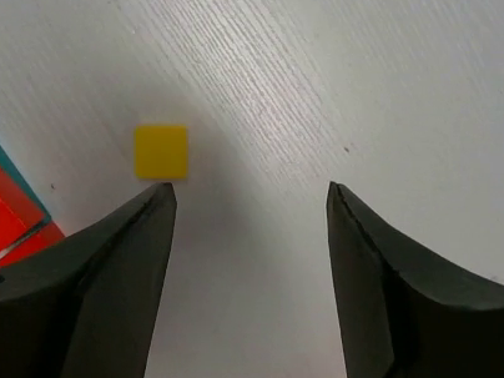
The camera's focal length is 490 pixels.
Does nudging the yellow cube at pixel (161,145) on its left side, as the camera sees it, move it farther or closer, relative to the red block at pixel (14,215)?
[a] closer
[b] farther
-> [b] farther
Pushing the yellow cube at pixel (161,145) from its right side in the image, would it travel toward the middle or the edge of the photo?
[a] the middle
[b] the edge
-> [b] the edge
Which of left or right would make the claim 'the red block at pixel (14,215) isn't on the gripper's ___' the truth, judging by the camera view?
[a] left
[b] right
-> [b] right
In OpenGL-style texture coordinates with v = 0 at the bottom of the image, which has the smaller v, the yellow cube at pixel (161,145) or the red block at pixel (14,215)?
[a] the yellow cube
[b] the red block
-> [b] the red block
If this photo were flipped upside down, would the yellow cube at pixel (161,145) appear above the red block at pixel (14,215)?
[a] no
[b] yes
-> [a] no
